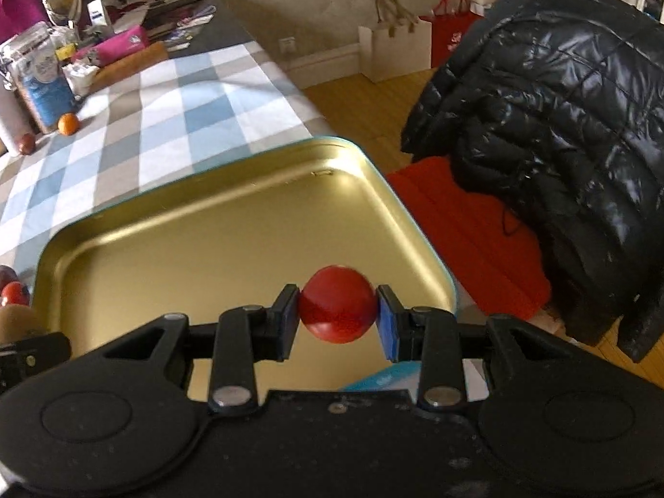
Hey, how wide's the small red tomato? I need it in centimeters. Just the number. 2.8
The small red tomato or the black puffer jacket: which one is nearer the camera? small red tomato
